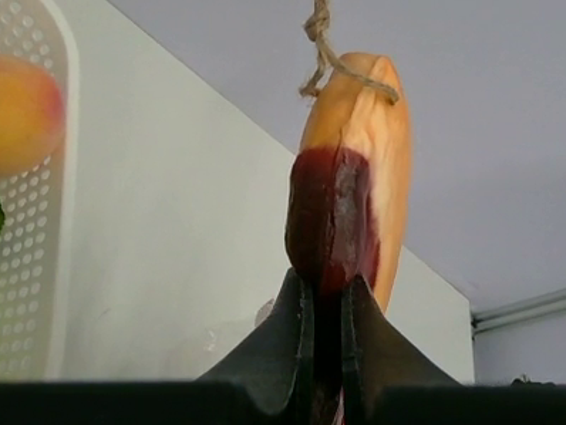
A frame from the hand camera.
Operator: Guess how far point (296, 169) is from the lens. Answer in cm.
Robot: 12.7 cm.
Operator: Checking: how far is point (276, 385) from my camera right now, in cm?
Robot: 7.7 cm.
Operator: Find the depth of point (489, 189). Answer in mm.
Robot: 734 mm.
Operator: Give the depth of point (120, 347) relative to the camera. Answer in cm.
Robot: 46.3 cm.
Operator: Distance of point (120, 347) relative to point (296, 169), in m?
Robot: 0.380 m.
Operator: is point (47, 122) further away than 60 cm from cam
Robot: No.
